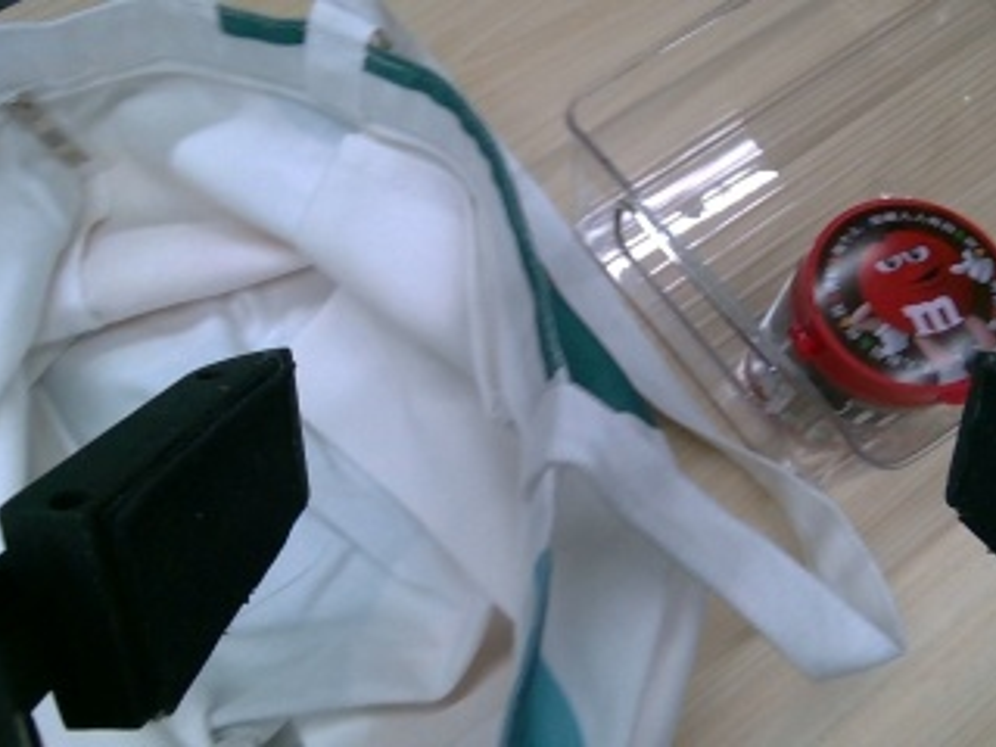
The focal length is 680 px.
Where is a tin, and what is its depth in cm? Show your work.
Location: (904, 300)
Edge pixels: (828, 393), (971, 224)
Size in the image = sqrt((971 - 828)^2 + (393 - 224)^2) = 221 px
Physical size ≈ 6.7 cm
Depth = focal length * physical size / size in the image = 680 * 6.7 / 221 = 20.6 cm
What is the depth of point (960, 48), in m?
0.329
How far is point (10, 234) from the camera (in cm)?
24.2
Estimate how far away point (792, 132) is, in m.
0.314
